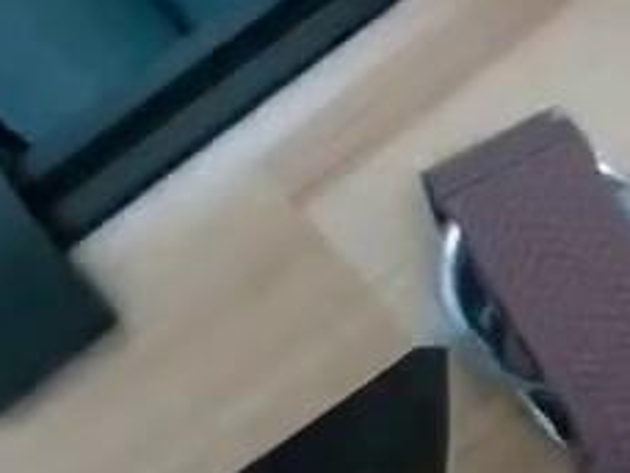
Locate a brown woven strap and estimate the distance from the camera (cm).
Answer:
[603, 355], 11.4 cm

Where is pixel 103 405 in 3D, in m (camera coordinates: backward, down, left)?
(-0.152, 0.027, 0.032)

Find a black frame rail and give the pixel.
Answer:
[192,62]

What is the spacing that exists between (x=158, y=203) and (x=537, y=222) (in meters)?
0.068

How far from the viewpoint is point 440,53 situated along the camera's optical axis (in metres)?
0.159

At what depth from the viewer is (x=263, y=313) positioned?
15.1 centimetres

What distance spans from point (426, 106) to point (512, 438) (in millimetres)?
59

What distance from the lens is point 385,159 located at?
0.507 ft

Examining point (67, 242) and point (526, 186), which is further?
point (67, 242)

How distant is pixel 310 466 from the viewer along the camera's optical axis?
7.5 centimetres

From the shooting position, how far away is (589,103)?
5.85 inches

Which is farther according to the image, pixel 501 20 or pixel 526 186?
pixel 501 20

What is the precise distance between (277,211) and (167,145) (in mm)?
25

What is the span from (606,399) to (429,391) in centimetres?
3.2

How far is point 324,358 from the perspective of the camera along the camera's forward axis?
0.145 metres

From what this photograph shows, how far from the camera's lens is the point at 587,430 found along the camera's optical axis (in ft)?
0.365

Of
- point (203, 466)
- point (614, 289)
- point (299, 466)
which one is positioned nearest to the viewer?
point (299, 466)

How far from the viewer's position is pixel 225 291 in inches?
6.06

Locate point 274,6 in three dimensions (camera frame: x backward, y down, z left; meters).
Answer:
(-0.171, -0.042, 0.007)
